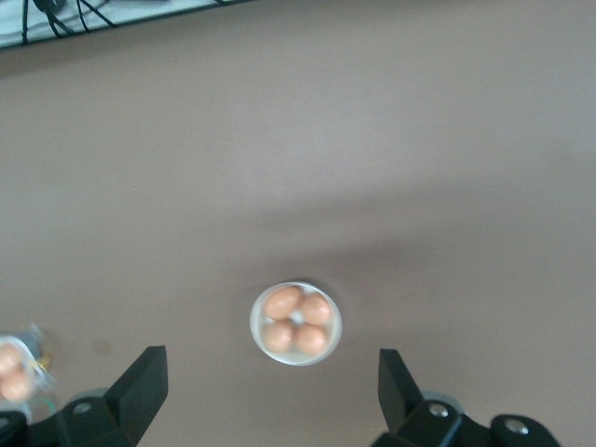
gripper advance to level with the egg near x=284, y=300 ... 32.8 cm.
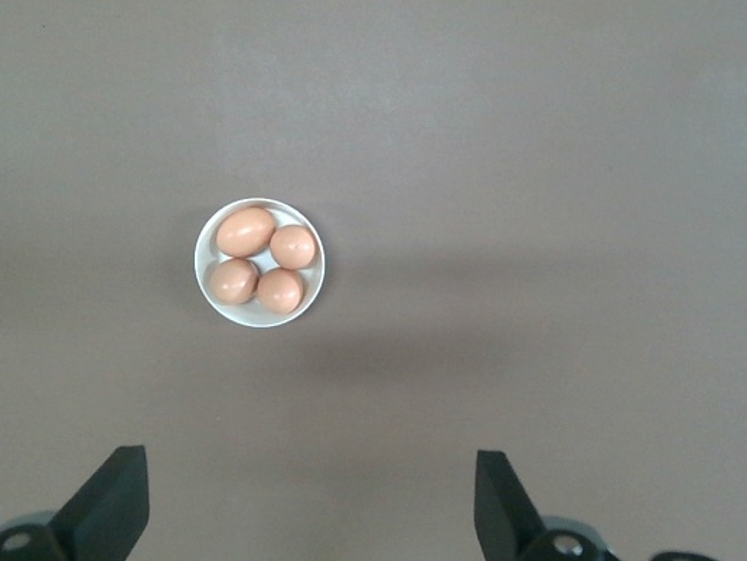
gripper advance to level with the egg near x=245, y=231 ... 35.6 cm.
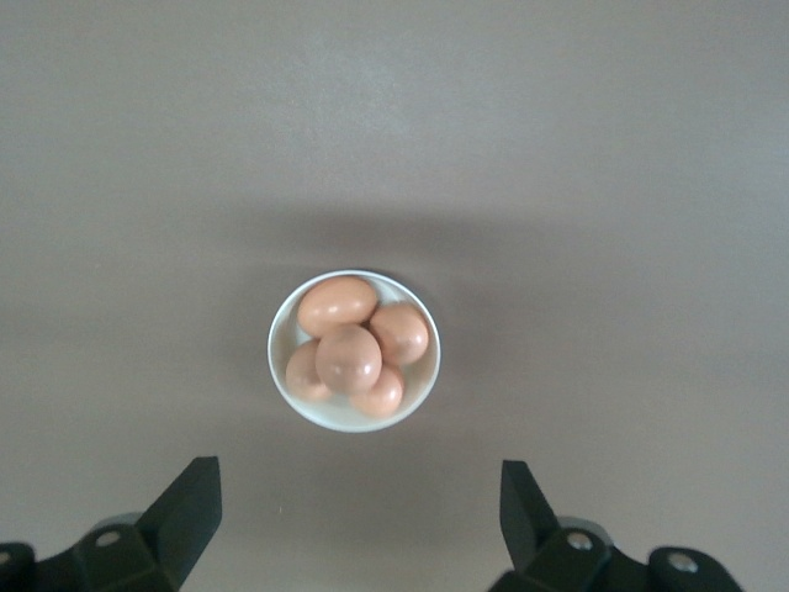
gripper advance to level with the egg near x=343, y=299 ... 17.0 cm.
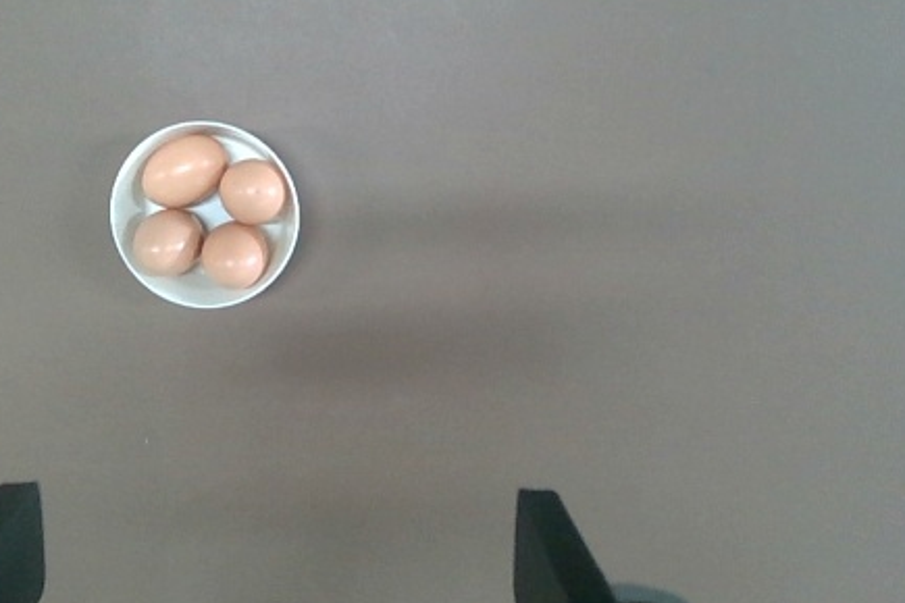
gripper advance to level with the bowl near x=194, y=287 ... 35.8 cm.
